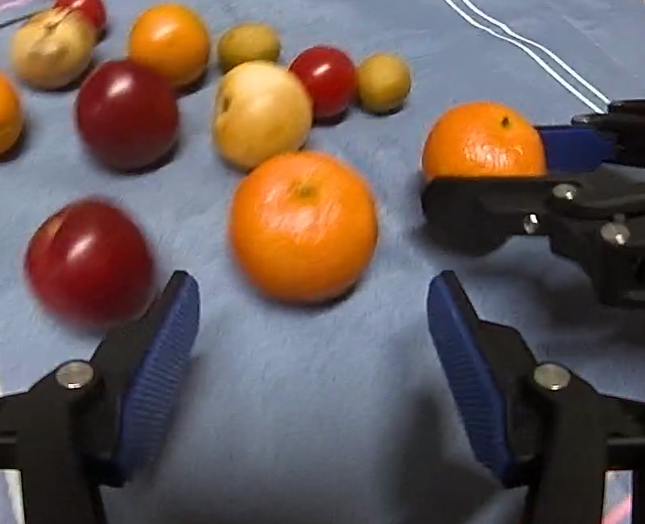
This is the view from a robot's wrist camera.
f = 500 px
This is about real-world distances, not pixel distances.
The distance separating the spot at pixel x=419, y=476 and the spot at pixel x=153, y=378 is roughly 0.081 m.
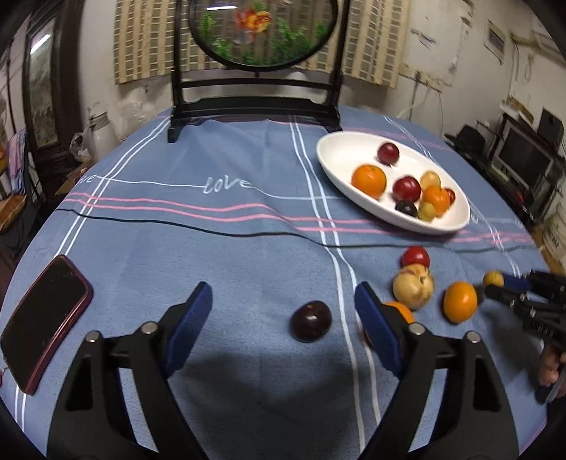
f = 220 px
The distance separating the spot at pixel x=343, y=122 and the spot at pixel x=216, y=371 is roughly 0.541 m.
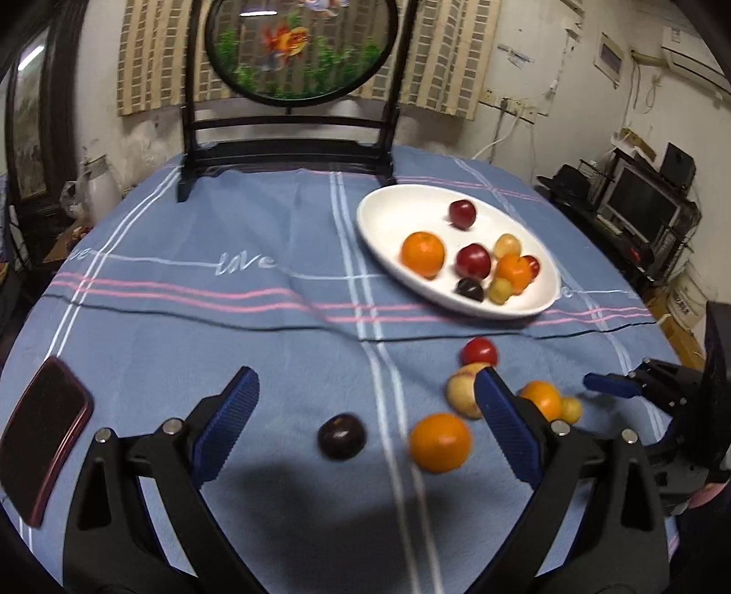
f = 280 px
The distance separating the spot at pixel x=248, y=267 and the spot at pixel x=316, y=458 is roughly 0.177 m.
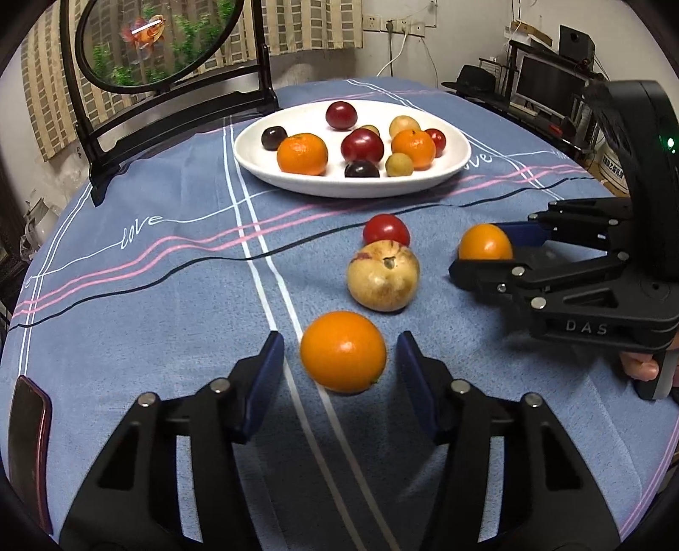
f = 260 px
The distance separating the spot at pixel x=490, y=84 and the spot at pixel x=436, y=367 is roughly 1.377 m.
